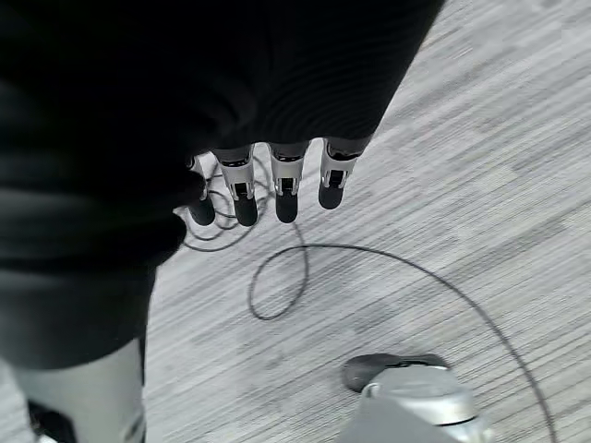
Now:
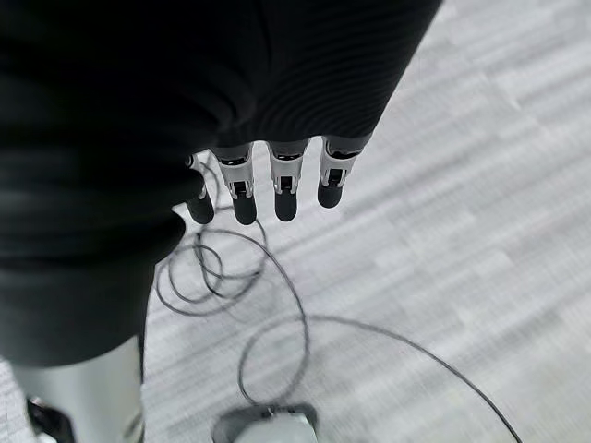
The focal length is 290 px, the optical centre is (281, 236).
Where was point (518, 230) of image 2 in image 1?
[524, 141]
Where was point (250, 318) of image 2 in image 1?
[256, 249]
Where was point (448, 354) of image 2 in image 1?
[440, 268]
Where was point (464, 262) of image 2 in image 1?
[462, 180]
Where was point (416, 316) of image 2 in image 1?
[409, 235]
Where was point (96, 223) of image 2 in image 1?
on the gripper
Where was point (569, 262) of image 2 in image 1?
[580, 170]
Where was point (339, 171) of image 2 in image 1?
on the gripper
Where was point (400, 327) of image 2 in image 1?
[393, 246]
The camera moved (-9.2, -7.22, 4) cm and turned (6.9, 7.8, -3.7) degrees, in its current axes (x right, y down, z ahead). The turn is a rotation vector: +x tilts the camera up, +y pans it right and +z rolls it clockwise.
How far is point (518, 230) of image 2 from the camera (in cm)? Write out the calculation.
In image 1: (524, 141)
Lens distortion: small
With the camera's turn undone = (524, 141) rotated by (-6.9, -7.8, 3.7) degrees = (462, 198)
Disparity in x = 462 - 518 = -56 px
Pixels from centre = 462 - 281 = 181 px
Depth = (focal length * move right - pixels from centre * move ahead) / disparity = (290 * (-9.2) - 181 * 4) / (-56) = (-2668 - 724) / (-56) = -3392 / (-56) = 60.6 cm
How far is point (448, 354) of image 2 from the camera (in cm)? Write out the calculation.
In image 1: (440, 268)
Lens distortion: small
With the camera's turn undone = (440, 268) rotated by (-6.9, -7.8, 3.7) degrees = (391, 310)
Disparity in x = 391 - 448 = -57 px
Pixels from centre = 391 - 281 = 110 px
Depth = (focal length * move right - pixels from centre * move ahead) / disparity = (290 * (-9.2) - 110 * 4) / (-57) = (-2668 - 440) / (-57) = -3108 / (-57) = 54.5 cm
